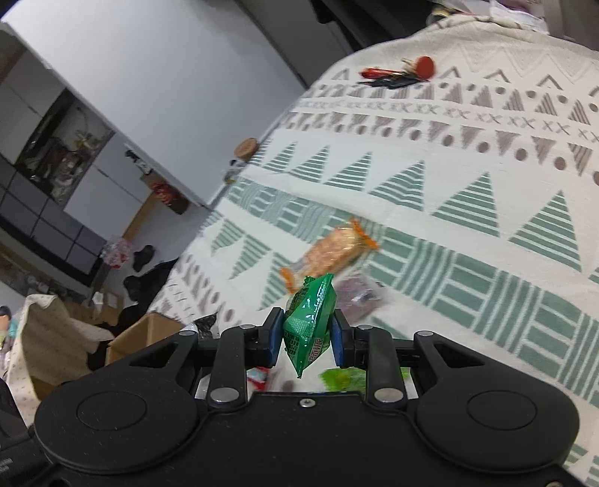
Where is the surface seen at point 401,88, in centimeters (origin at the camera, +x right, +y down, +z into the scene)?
(15.3, -25.7, 38.3)

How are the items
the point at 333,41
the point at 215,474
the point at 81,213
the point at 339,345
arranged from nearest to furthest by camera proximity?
the point at 215,474, the point at 339,345, the point at 333,41, the point at 81,213

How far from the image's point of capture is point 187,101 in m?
1.150

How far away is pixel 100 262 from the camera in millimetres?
2465

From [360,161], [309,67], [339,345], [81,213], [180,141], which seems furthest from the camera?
[81,213]

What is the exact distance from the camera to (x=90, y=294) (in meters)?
2.331

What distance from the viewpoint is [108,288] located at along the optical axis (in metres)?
2.010

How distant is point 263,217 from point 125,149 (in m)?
2.273

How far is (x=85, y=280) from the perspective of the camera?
7.777 feet

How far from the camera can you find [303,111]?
514 mm

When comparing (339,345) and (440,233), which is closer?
(339,345)

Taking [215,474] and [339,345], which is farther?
[339,345]

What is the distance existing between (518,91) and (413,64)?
0.188 meters

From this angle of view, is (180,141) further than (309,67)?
No

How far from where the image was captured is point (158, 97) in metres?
1.049

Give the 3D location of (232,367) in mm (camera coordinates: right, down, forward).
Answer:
(-20, 32, 68)

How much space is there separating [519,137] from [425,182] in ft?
0.425

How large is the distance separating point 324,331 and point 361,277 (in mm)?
137

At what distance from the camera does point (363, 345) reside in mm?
93

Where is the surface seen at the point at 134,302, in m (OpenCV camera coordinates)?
(-1.133, 0.365, 1.565)

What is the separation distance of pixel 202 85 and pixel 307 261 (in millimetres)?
1305

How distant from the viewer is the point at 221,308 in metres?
0.360

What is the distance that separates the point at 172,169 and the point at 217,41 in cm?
71.6
